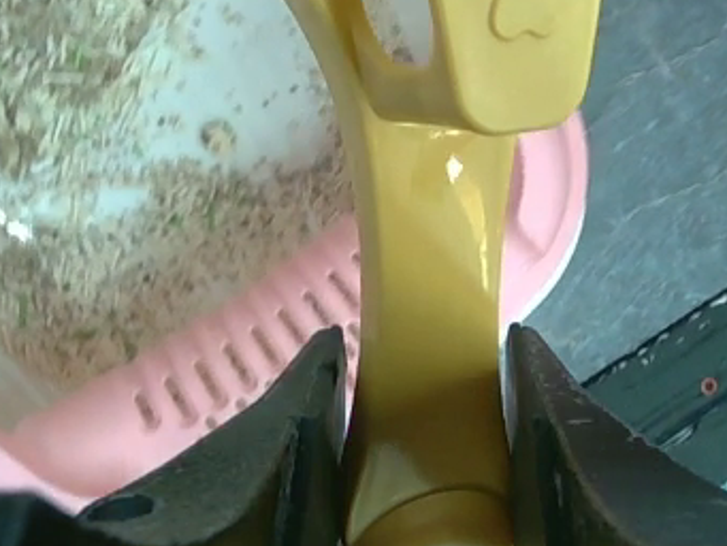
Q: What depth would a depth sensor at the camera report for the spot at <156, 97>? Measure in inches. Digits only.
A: 14.7
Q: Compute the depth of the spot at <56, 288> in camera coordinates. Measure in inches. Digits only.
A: 15.0
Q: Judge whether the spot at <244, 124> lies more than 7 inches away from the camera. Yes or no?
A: yes
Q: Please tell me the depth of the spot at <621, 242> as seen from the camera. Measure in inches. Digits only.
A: 17.8
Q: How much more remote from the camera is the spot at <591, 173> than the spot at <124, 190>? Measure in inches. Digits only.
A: 2.3
